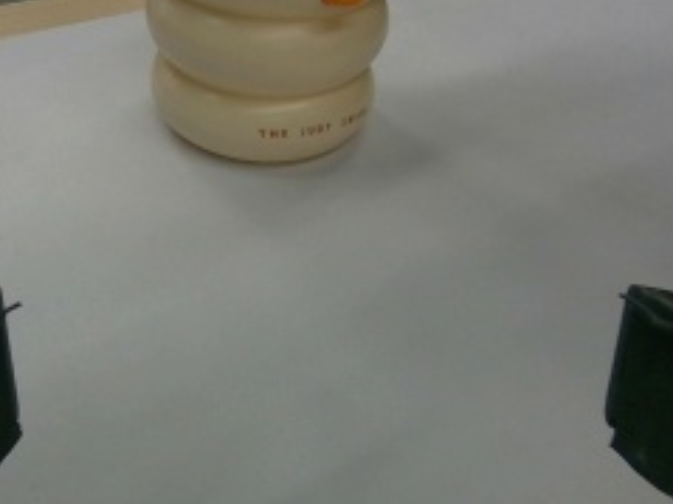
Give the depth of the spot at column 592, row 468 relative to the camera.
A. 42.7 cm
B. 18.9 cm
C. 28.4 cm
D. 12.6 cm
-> B
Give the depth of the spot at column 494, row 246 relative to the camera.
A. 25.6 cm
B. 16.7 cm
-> A
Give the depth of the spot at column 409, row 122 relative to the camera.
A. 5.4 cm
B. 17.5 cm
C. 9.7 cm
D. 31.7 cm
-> D
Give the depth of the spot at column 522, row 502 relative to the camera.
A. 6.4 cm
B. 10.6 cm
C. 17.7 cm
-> C
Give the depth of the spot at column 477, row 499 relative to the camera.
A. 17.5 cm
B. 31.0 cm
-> A
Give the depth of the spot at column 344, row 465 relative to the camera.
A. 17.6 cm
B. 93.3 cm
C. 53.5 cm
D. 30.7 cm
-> A
